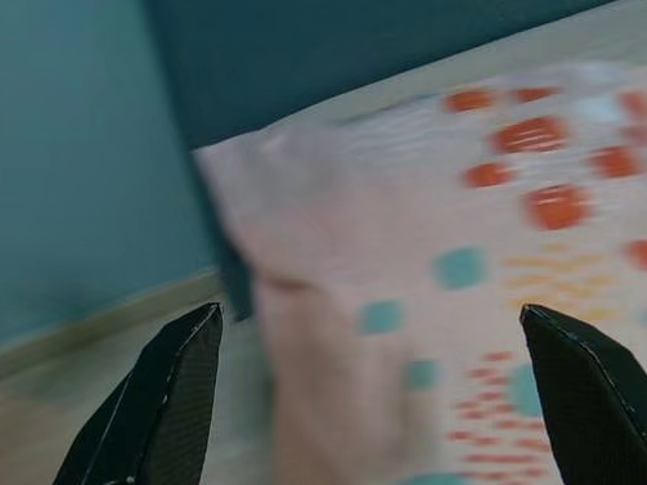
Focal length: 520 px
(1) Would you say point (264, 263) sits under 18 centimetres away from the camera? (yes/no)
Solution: No
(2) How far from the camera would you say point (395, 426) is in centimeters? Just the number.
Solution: 25.9
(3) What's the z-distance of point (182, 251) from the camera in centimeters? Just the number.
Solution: 86.7
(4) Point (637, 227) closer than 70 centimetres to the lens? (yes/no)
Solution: Yes
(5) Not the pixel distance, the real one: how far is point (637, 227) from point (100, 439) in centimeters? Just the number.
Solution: 29.1
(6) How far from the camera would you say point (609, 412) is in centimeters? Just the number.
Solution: 7.8
